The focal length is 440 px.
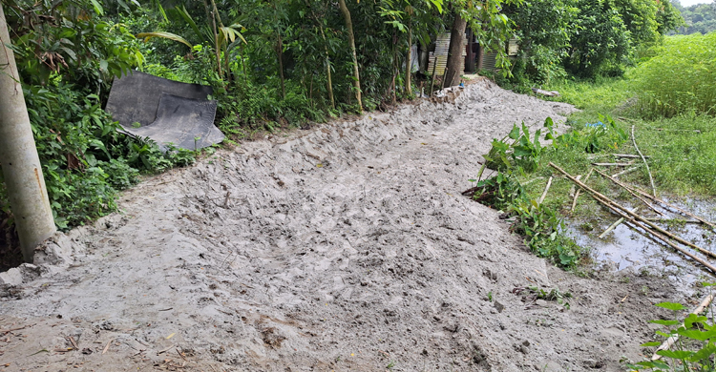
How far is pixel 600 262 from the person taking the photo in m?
4.10

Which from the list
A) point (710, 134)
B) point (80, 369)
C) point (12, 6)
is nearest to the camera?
point (80, 369)

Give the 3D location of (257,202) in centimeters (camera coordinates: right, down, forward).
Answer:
(-111, 18, 485)

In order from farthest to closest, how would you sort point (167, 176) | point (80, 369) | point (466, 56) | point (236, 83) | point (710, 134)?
point (466, 56) → point (710, 134) → point (236, 83) → point (167, 176) → point (80, 369)

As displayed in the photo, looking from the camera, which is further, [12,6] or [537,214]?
[537,214]

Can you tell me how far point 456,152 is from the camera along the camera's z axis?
7254 millimetres

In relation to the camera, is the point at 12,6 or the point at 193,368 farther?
the point at 12,6

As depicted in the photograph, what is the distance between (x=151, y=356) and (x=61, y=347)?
0.41m

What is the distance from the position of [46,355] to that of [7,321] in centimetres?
53

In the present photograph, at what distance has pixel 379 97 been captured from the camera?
8828 mm

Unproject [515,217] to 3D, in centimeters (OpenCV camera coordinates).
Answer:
(171, 34, 474)

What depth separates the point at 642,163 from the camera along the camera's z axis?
640 centimetres

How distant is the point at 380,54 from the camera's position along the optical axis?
8.34 meters

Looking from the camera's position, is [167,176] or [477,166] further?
[477,166]

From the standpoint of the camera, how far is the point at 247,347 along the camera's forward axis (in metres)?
2.36

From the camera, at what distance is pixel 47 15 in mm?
3094

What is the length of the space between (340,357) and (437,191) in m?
3.00

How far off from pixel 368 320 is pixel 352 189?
2721mm

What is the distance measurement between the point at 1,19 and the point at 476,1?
686 centimetres

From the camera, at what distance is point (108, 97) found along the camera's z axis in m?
4.91

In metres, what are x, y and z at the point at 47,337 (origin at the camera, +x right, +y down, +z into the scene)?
(-1.52, 0.74, 2.14)

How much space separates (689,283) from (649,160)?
3371 millimetres

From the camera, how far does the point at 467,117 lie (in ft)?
34.0
